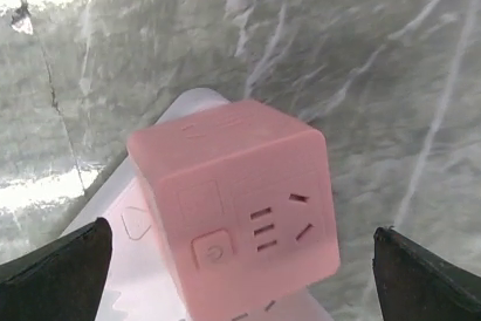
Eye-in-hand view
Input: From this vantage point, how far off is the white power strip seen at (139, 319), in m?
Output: 0.21 metres
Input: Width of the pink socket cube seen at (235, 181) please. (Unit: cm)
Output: 6 centimetres
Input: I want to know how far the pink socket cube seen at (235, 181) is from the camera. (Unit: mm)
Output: 144 millimetres
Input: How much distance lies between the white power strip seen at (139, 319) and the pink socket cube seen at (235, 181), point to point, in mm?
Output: 108 millimetres
